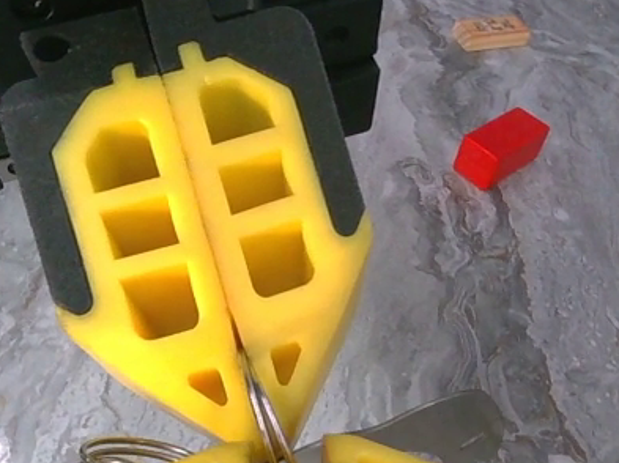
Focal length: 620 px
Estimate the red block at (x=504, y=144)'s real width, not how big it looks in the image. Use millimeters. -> 37 mm.
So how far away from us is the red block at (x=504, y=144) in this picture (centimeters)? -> 40.6 cm.
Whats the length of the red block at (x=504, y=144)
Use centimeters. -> 6.6 cm.
